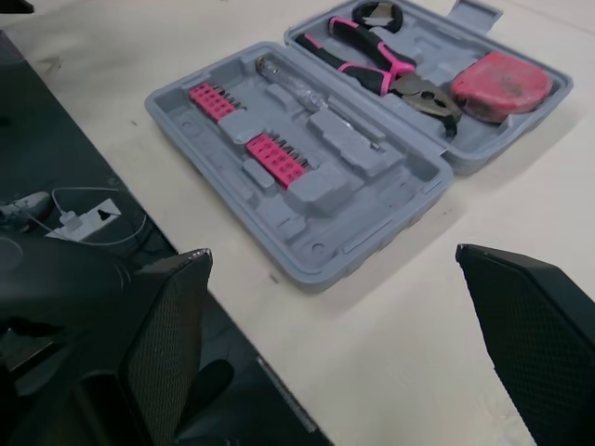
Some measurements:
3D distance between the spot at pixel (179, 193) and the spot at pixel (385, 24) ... 236 mm
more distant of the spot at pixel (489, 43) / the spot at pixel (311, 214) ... The spot at pixel (489, 43)
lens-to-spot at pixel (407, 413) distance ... 168 mm
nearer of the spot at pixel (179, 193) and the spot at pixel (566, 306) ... The spot at pixel (566, 306)
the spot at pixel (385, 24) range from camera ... 325 mm
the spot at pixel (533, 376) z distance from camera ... 72 mm
